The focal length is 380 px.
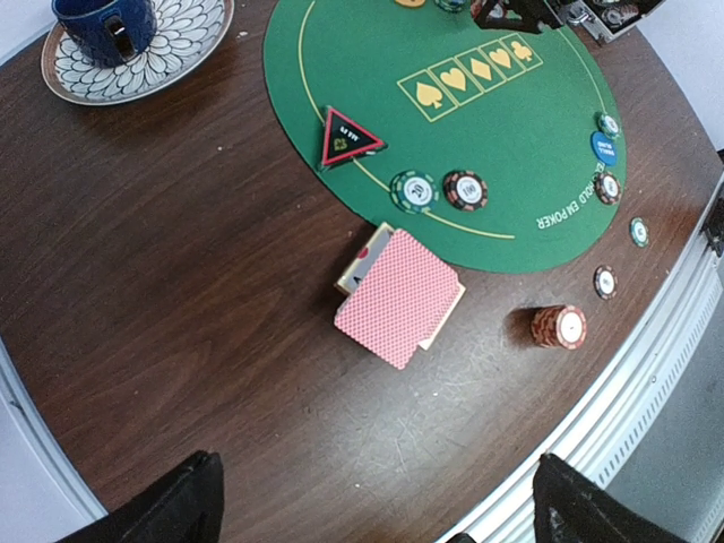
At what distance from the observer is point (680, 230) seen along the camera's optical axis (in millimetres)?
451

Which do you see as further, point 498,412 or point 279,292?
point 498,412

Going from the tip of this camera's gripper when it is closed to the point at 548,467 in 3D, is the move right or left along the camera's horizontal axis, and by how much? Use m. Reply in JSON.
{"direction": "right", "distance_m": 0.045}

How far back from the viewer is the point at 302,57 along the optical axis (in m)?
0.334

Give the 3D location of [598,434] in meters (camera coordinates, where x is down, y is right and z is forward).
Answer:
(0.175, 0.261, 0.361)

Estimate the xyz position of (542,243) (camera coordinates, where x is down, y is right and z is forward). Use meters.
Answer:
(-0.041, 0.178, 0.370)

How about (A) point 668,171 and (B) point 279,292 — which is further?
(A) point 668,171

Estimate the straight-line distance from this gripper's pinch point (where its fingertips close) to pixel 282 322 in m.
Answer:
0.221

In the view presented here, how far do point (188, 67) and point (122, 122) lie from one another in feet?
0.271

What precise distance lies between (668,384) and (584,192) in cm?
28.9

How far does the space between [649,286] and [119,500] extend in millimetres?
638

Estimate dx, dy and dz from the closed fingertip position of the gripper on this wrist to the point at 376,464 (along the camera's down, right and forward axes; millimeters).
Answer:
(103, 2, 209)

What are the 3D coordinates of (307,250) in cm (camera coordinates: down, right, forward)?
(-2.7, -5.4, 31.3)

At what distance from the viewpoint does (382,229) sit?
0.310 meters

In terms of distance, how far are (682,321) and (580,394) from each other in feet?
0.783

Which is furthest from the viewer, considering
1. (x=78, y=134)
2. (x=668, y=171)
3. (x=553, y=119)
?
(x=668, y=171)

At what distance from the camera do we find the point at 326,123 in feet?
1.077

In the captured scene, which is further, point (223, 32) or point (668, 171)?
point (668, 171)

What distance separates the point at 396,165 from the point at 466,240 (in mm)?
95

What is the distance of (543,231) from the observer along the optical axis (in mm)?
373

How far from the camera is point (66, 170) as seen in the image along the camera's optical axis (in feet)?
0.872

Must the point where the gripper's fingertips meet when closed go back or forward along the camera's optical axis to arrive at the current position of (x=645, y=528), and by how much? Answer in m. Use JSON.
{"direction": "back", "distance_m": 0.042}

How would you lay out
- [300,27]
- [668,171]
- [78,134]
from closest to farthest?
1. [78,134]
2. [300,27]
3. [668,171]

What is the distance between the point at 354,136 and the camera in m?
0.323

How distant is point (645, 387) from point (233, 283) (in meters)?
0.488

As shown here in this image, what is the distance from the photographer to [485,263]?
1.147ft

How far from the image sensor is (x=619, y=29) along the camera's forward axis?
1.510ft
